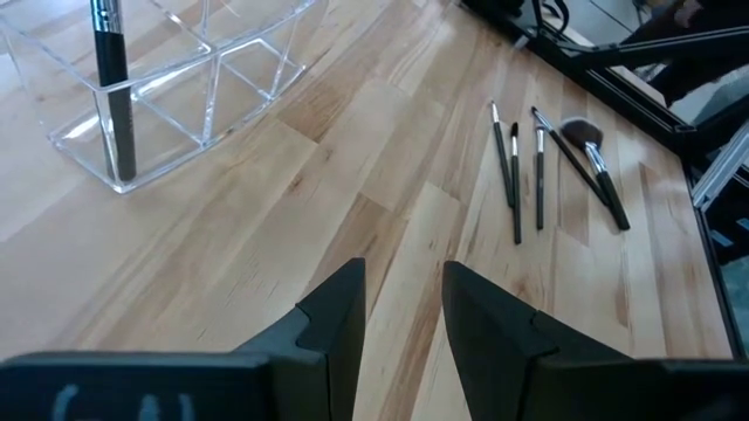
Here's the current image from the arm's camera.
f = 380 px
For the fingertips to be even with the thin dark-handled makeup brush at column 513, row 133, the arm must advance 316 millimetres.
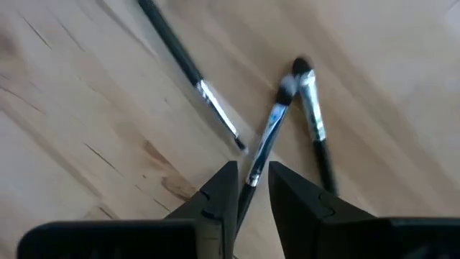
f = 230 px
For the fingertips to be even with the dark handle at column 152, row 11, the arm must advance 23 millimetres.
